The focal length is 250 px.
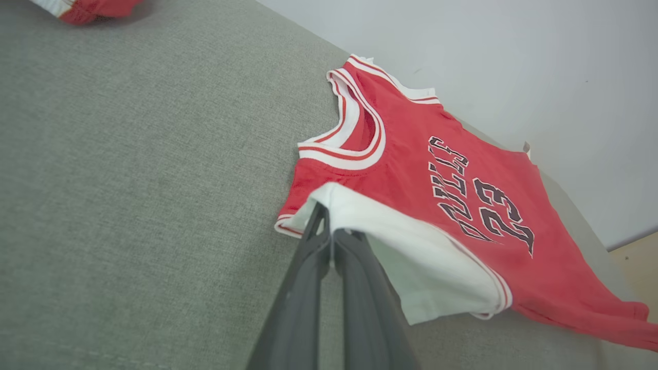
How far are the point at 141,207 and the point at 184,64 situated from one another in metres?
0.136

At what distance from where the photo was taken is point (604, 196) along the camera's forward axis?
83.5cm

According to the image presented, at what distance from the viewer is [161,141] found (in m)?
0.165

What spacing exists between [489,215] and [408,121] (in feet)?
0.481

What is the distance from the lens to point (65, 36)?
173 millimetres

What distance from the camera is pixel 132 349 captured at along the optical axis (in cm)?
12.4

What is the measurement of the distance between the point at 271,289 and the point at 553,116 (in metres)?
0.872

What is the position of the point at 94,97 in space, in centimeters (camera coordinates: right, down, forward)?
(-15.8, -6.7, 16.0)

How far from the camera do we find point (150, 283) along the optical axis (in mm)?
135

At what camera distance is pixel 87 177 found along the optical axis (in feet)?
0.455

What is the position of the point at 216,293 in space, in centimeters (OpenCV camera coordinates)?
(-6.6, 5.7, 14.5)

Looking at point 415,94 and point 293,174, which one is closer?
point 293,174

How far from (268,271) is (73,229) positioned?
0.108 meters

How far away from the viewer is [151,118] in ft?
0.556

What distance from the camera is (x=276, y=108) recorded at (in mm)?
226

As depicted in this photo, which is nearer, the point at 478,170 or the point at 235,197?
the point at 235,197

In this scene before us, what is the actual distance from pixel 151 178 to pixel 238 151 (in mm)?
59

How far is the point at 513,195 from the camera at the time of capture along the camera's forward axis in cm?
34.5

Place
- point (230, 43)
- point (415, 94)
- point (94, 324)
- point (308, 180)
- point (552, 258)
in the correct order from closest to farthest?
1. point (94, 324)
2. point (308, 180)
3. point (230, 43)
4. point (552, 258)
5. point (415, 94)

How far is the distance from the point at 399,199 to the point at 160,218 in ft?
0.585

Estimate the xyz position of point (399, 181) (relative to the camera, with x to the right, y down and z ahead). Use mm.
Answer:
(65, -15, 233)

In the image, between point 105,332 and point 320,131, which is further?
point 320,131

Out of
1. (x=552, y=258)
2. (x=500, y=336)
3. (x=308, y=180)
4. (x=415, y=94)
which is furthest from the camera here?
(x=415, y=94)
